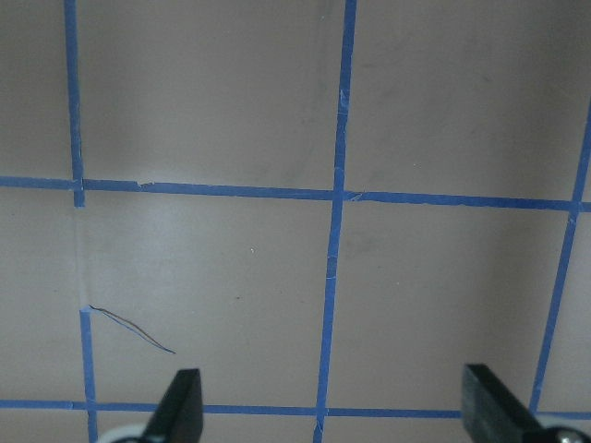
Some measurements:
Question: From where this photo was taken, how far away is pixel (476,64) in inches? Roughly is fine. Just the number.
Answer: 15

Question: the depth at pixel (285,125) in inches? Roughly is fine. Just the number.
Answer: 16

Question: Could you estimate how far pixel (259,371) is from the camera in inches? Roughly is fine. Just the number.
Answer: 18

